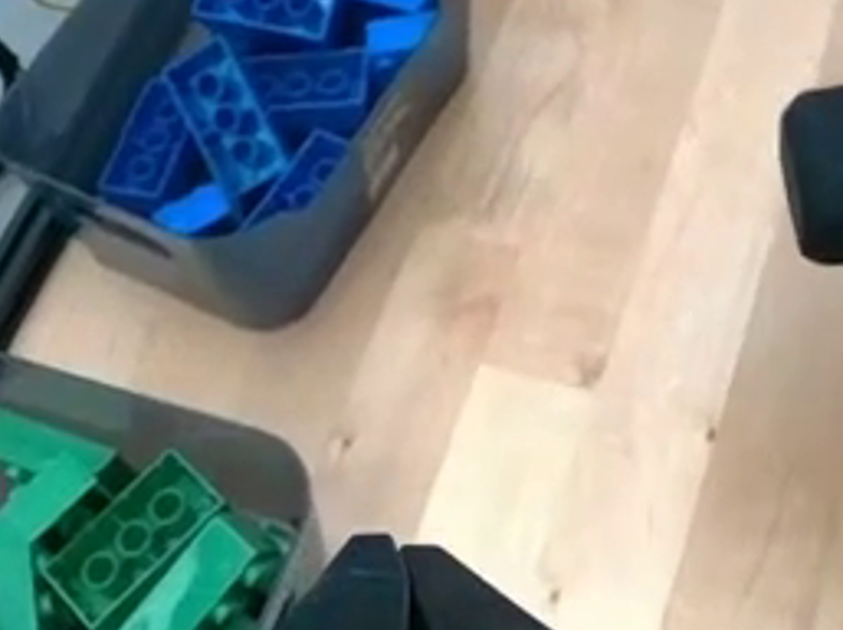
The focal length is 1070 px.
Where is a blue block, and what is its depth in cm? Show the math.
Location: (218, 103)
Edge pixels: (191, 56), (262, 185)
Apparent size = √((262 - 191)² + (185 - 56)²) = 147 px
Real size ≈ 6.8 cm
Distance from the camera = focal length × real size / apparent size = 1070 × 6.8 / 147 = 49.5 cm
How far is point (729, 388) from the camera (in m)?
0.40
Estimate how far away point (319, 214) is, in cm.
42.2
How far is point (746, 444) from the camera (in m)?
0.39
